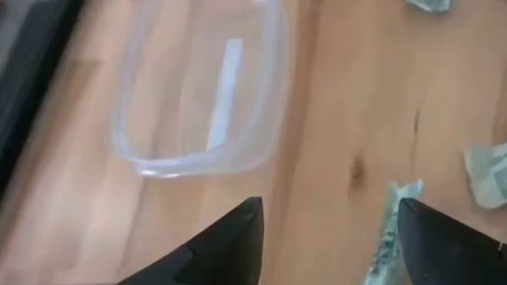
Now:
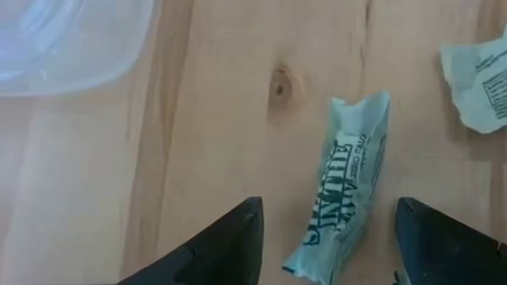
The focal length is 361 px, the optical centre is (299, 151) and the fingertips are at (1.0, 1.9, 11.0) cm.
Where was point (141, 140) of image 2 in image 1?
[269, 205]
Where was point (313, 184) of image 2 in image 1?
[375, 237]
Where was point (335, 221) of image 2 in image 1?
[389, 259]
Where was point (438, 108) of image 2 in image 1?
[463, 190]
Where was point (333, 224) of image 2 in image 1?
[387, 261]
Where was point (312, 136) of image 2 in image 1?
[375, 207]
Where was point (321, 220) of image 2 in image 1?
[379, 258]
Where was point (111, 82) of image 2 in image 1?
[255, 167]
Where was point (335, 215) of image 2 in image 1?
[389, 255]
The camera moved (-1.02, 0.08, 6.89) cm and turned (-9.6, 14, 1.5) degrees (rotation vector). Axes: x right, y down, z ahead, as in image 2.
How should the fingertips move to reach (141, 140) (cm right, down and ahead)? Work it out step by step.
Same point in image 1: (269, 205)
Lens distortion: small
Corrected for the turn = (269, 205) rotated by (9.6, -14, -1.5) degrees = (178, 147)
Parallax in x = 178 - 141 = 37 px
Pixels from centre = 178 - 299 = -121 px
Depth = (focal length · move right - pixels from centre · move ahead) / parallax = (361 · (-1.02) - (-121) · 6.89) / 37 = (-368.22 - (-833.69)) / 37 = 465.47 / 37 = 12.6 cm
Right of the camera = (x - centre x) · depth / focal length = (141 - 299) · 12.6 / 361 = -5.5 cm
Down from the camera = (y - centre y) · depth / focal length = (140 - 151) · 12.6 / 361 = -0.4 cm
From the fingertips = (right, down, depth) - fingertips = (-5.5, -0.4, 12.6) - (1.0, 1.9, 11.0) = (-6.5, -2.3, 1.6) cm
Would the fingertips close on that exact spot? no
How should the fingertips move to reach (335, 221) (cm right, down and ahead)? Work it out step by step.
Same point in image 1: (389, 259)
Lens distortion: small
Corrected for the turn = (389, 259) rotated by (9.6, -14, -1.5) degrees = (299, 192)
Parallax in x = 299 - 335 = -36 px
Pixels from centre = 299 - 299 = 0 px
Depth = (focal length · move right - pixels from centre · move ahead) / parallax = (361 · (-1.02) - 0 · 6.89) / (-36) = (-368.22 - 0) / (-36) = -368.22 / (-36) = 10.2 cm
Right of the camera = (x - centre x) · depth / focal length = (335 - 299) · 10.2 / 361 = 1.0 cm
Down from the camera = (y - centre y) · depth / focal length = (221 - 151) · 10.2 / 361 = 2.0 cm
From the fingertips = (right, down, depth) - fingertips = (1.0, 2.0, 10.2) - (1.0, 1.9, 11.0) = (0.0, 0.1, -0.8) cm
Would the fingertips close on that exact spot? yes
